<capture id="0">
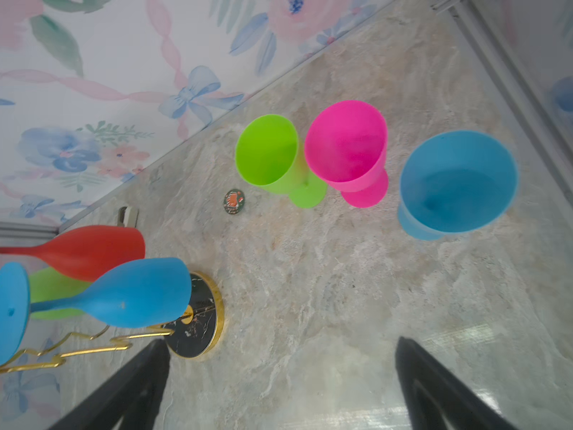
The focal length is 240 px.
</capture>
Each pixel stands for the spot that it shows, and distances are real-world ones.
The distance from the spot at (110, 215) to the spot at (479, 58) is 85 centimeters.
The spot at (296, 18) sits 41 centimeters from the camera.
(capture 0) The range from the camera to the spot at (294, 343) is 41 centimeters.
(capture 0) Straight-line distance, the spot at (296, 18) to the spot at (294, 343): 52 centimeters.
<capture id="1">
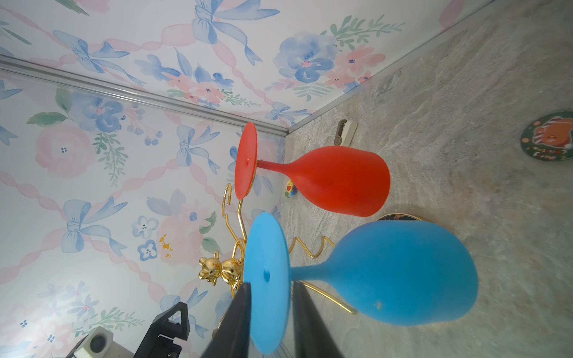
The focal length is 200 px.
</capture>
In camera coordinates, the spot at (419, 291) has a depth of 14 centimeters.
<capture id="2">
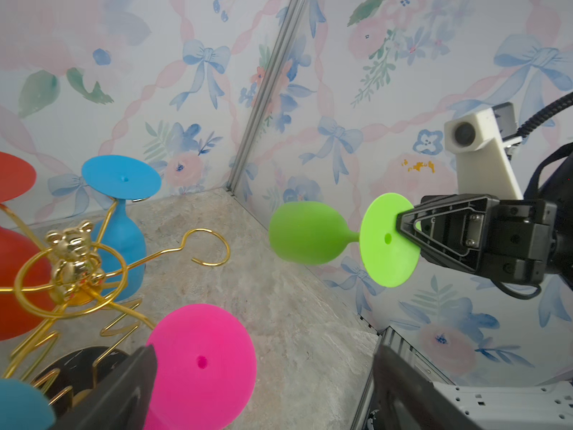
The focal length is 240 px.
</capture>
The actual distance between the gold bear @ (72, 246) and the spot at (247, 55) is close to 70 centimeters.
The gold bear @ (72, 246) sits 15 centimeters from the camera.
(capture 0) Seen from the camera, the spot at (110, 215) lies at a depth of 65 centimeters.
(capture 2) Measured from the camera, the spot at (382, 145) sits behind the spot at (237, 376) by 52 centimeters.
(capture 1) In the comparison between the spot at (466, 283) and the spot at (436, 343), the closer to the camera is the spot at (466, 283).
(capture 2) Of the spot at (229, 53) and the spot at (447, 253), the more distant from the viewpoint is the spot at (229, 53).
